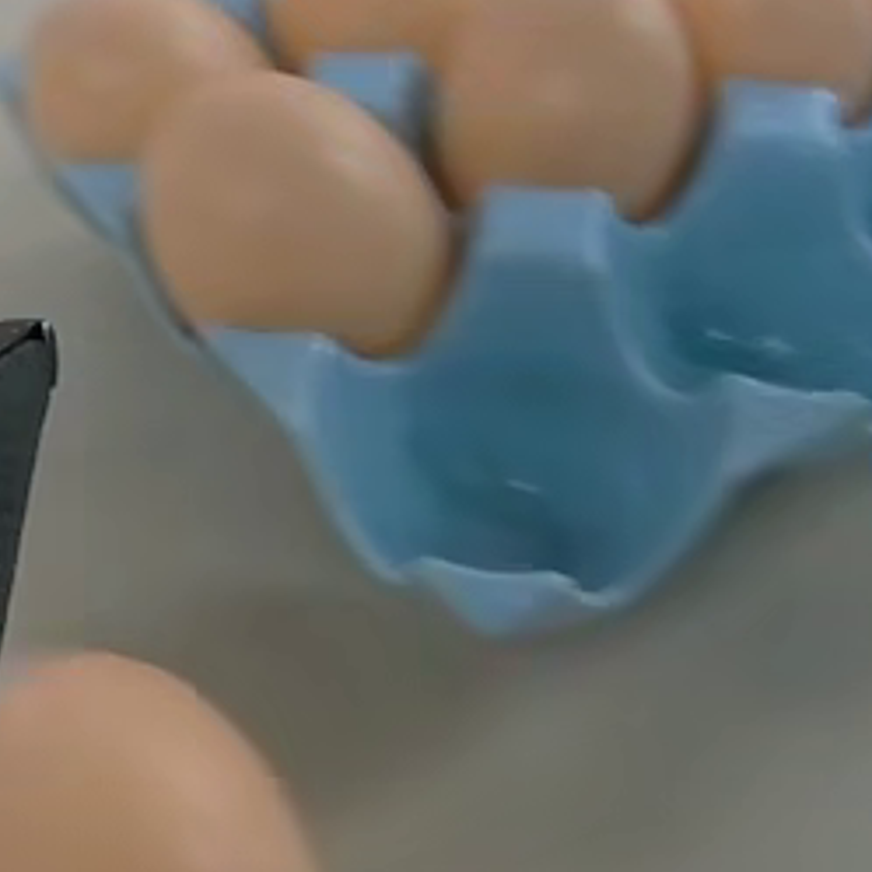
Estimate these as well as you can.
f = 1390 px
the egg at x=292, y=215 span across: 4 centimetres
